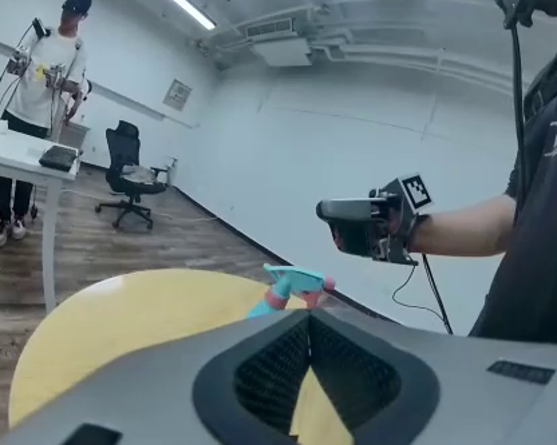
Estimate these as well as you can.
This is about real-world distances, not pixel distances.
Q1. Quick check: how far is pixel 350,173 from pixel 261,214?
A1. 1.6 metres

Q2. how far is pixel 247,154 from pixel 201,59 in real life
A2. 3.2 metres

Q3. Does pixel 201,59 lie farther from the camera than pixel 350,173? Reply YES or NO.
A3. YES

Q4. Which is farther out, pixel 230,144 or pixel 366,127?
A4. pixel 230,144

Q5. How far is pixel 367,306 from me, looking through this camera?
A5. 2.5 metres

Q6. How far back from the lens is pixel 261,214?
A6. 3.5 metres

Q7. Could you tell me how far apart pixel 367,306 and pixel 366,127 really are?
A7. 2.6 metres

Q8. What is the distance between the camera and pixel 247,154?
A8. 3.8 metres

